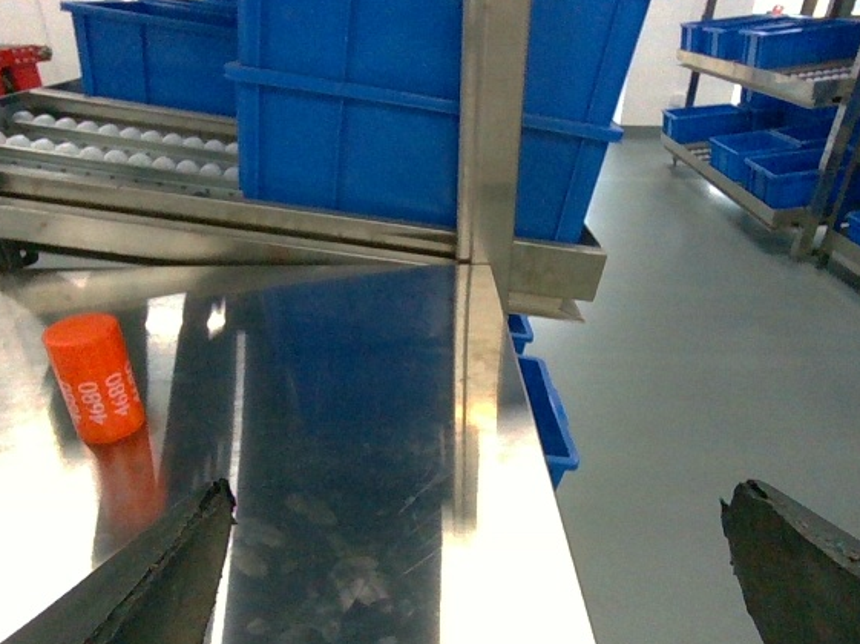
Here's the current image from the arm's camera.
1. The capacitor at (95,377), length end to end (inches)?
3.7in.
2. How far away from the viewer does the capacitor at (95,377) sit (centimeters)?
41.1cm.
